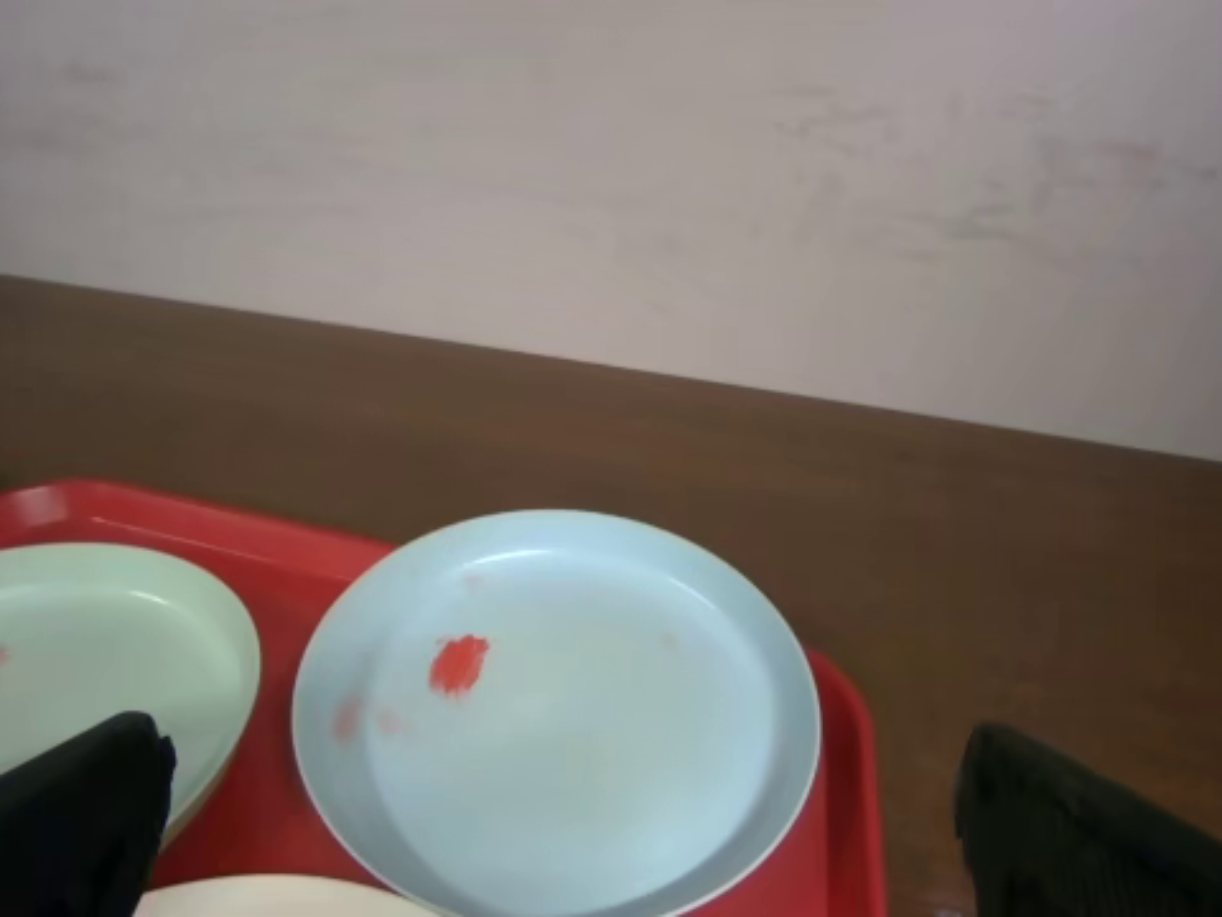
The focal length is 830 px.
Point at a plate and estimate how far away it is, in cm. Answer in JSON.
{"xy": [556, 704], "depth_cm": 32.6}
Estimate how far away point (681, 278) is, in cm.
60.2
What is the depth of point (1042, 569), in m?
0.45
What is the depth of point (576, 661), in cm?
34.6
